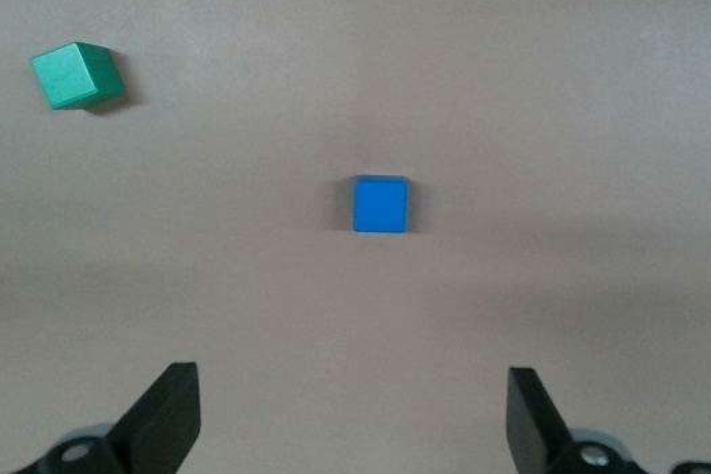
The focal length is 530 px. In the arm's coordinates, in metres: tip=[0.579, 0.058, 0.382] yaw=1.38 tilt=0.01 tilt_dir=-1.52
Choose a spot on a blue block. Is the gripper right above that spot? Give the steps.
Blue block: pixel (379, 193)
Spot straight below the gripper: (382, 209)
Gap right in the image ≈ -0.002 m
Gap up in the image ≈ 0.015 m
Image right, in the arm's axes = (cos(yaw), sin(yaw)) = (cos(1.38), sin(1.38)) = (0.190, 0.982)
Image up, in the arm's axes = (-sin(yaw), cos(yaw)) = (-0.982, 0.190)
Move = gap right * image right + gap up * image up = -0.002 * (0.190, 0.982) + 0.015 * (-0.982, 0.190) = (-0.015, 0.001) m
Goal = tip + move = (0.579, 0.058) + (-0.015, 0.001) = (0.564, 0.059) m
Distance to move = sqrt((-0.015)^2 + 0.001^2) = 0.015 m
Lined up (within 0.02 m)? 0.015 < 0.02, so yes
